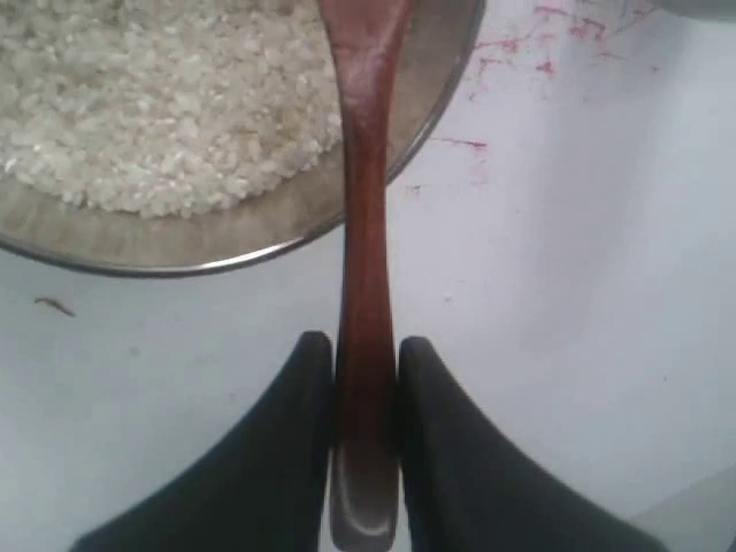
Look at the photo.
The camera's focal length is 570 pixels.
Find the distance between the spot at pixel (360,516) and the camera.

Depth: 11.3 cm.

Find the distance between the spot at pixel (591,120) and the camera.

Depth: 27.5 cm.

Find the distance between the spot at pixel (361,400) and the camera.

Depth: 11.0 cm.

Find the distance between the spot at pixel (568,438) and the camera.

Depth: 40.2 cm.

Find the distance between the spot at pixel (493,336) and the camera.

Depth: 31.7 cm.

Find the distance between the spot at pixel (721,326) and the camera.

Depth: 42.8 cm.

